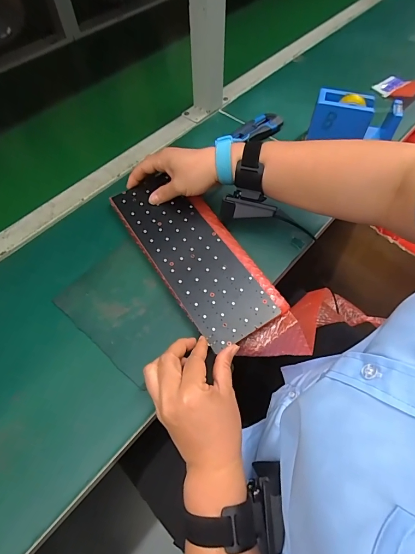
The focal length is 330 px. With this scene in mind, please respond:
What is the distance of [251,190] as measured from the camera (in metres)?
0.439

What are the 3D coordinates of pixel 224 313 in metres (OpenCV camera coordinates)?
(0.021, 0.044, 0.390)

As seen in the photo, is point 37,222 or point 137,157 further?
point 137,157

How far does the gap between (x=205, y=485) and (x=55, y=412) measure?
0.176m

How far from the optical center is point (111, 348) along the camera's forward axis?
0.383 meters

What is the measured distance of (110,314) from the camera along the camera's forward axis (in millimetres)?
405

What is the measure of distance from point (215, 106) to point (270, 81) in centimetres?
14.3

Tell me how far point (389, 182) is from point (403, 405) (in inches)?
9.70

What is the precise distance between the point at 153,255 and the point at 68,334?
142mm

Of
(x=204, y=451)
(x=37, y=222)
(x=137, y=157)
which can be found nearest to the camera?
(x=204, y=451)

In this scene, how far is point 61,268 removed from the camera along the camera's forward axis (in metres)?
0.442

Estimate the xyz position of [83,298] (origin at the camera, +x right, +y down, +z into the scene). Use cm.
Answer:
(-15.8, 2.8, 41.8)

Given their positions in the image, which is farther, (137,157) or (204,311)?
(137,157)

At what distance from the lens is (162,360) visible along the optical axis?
334mm

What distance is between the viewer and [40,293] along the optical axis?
419 millimetres

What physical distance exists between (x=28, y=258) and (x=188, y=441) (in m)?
0.322

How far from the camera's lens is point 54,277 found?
43.3 centimetres

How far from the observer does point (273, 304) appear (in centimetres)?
39.6

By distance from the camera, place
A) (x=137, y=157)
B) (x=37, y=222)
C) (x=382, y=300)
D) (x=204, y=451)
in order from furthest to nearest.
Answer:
(x=382, y=300), (x=137, y=157), (x=37, y=222), (x=204, y=451)

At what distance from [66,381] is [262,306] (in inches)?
9.47

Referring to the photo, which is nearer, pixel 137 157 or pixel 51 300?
pixel 51 300

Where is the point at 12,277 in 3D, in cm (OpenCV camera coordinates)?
(-25.8, 0.1, 43.3)

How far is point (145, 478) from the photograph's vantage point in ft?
1.584
